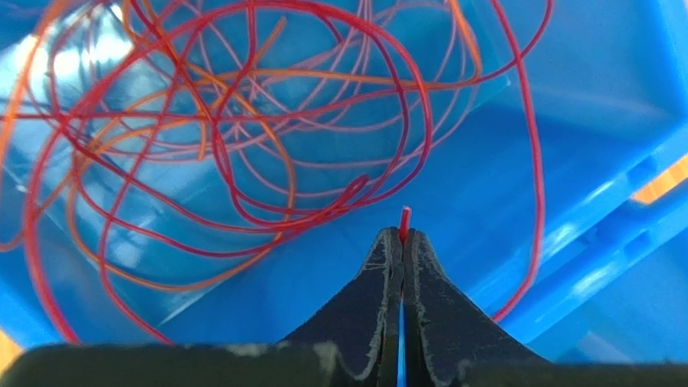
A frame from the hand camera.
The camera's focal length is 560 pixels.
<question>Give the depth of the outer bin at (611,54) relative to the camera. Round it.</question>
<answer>About 19 cm</answer>
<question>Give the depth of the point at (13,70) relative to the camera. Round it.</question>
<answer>About 22 cm</answer>
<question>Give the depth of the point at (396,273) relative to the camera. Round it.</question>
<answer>About 11 cm</answer>
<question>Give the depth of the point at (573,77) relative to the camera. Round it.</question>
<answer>About 22 cm</answer>
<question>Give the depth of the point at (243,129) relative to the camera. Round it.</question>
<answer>About 24 cm</answer>
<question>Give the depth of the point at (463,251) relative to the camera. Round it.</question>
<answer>About 18 cm</answer>
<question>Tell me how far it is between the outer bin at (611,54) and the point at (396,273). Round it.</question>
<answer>About 13 cm</answer>
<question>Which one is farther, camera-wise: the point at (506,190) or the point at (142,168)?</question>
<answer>The point at (142,168)</answer>
